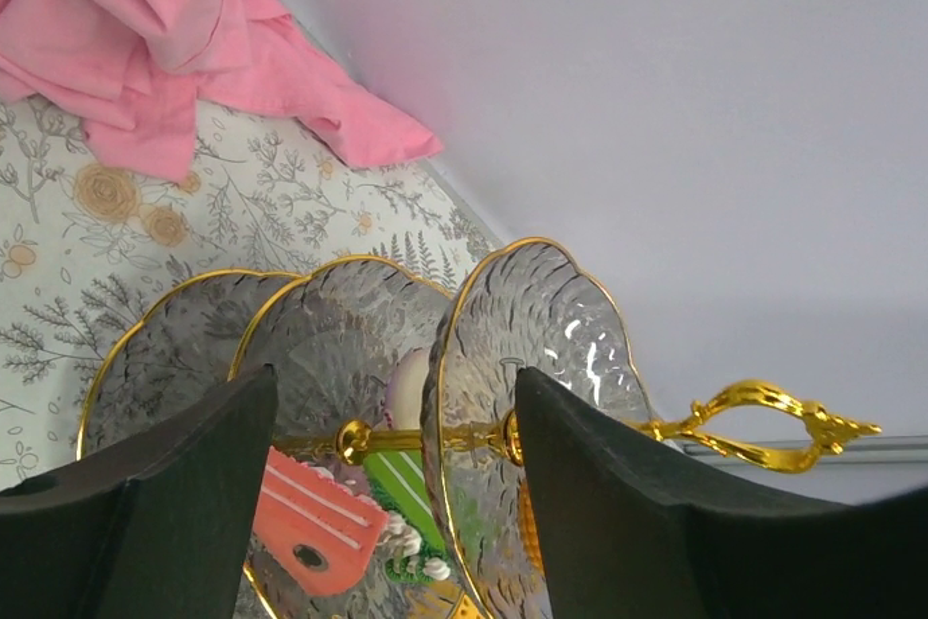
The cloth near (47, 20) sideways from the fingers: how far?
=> About 7.3 in left, I think.
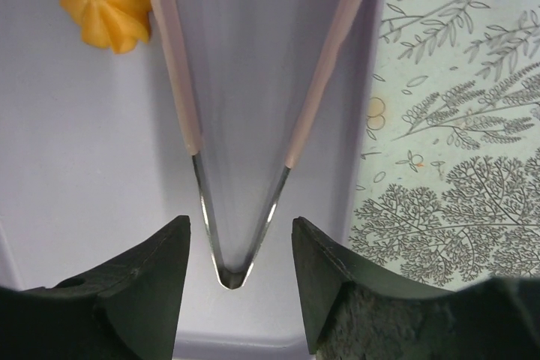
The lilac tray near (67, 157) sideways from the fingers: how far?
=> About 3.9 in left, I think.
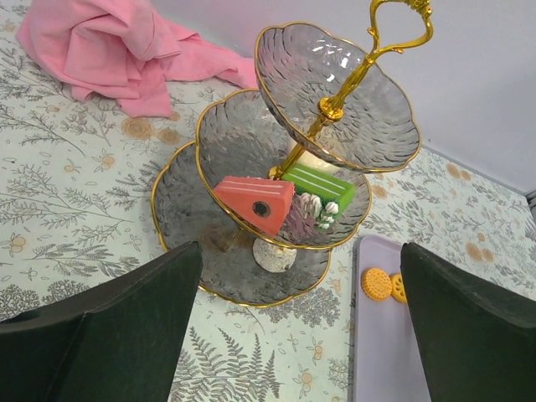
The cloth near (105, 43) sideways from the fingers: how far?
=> About 9.4 in left, I think.
